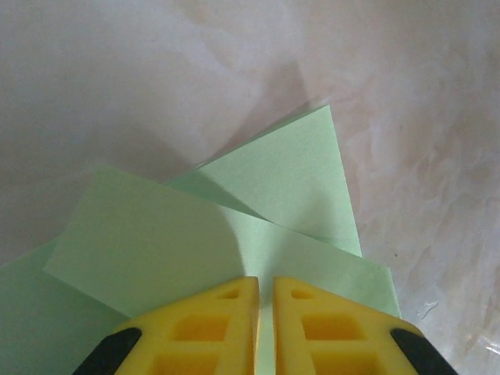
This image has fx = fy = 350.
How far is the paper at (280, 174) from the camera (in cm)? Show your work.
Real size ~ 3.0 cm
Opposite edges: (264, 218), (302, 115)
Size in the image = sqrt((302 - 264)**2 + (218 - 115)**2) = 110 px
Distance = focal length * real size / size in the image = 350 * 3.0 / 110 = 9.5 cm
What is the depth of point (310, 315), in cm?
7.0
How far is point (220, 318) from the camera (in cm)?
7.0
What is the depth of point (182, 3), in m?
0.07
